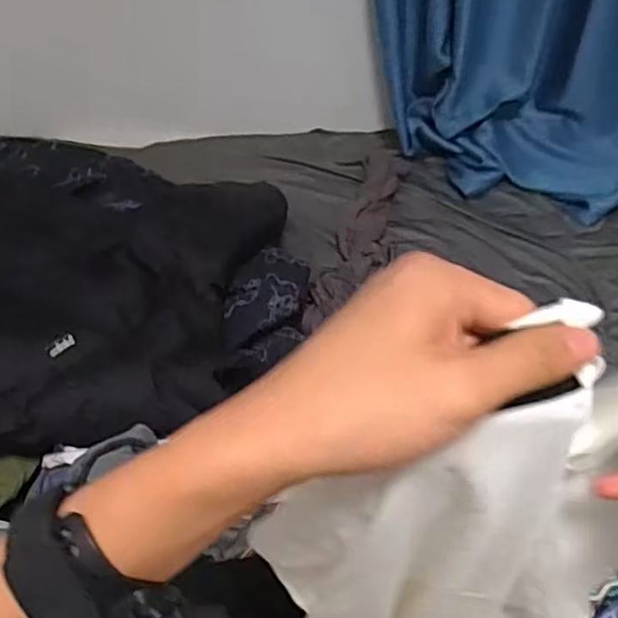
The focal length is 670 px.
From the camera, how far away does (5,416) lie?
90.5cm

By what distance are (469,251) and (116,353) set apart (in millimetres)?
841

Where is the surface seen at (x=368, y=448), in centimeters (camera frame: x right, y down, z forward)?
(2.0, 4.9, 23.1)

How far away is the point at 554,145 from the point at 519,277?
1.497ft

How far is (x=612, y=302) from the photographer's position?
138.1cm

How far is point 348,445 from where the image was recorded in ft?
0.752

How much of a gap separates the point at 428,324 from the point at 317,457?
0.203 ft

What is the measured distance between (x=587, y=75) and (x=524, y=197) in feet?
0.952

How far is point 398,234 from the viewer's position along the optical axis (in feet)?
5.127

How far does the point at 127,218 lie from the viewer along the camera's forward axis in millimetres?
1298

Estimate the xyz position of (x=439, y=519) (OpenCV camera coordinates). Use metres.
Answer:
(0.061, 0.100, 0.312)

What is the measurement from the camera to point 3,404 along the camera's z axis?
0.910m

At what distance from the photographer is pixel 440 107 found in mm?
1634

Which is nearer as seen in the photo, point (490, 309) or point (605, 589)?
point (490, 309)

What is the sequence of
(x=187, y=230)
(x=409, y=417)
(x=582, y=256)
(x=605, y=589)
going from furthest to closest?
(x=582, y=256)
(x=187, y=230)
(x=605, y=589)
(x=409, y=417)

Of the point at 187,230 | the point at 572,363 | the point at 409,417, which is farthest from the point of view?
the point at 187,230

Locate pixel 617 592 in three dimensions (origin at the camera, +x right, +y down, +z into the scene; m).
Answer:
(0.447, 0.414, 0.962)

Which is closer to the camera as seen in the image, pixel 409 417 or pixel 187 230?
pixel 409 417

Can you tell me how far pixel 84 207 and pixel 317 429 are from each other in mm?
1260

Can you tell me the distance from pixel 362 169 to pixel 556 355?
1459mm

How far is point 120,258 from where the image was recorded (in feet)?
4.068

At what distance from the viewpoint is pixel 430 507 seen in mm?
300
